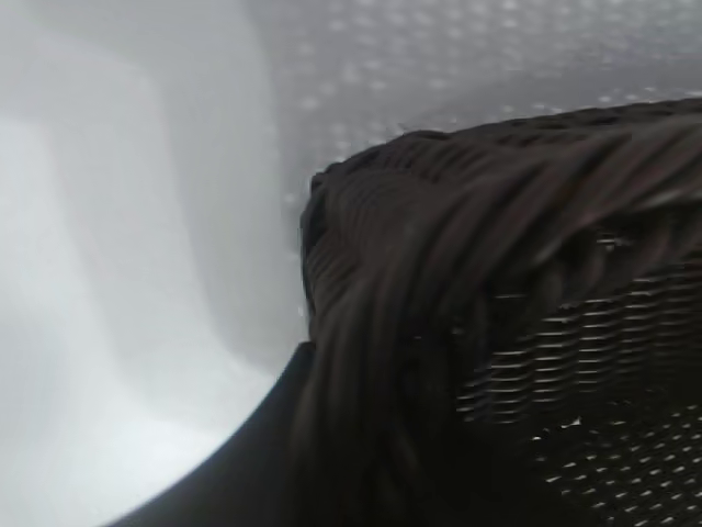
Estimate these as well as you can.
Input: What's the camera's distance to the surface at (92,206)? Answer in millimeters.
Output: 185 millimeters
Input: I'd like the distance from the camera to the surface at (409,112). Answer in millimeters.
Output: 190 millimeters
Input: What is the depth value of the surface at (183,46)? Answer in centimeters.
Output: 17.1 centimeters
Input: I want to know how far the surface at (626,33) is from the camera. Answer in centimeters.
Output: 20.1 centimeters
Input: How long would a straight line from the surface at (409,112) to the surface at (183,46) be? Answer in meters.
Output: 0.074 meters
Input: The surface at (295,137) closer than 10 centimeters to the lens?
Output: No
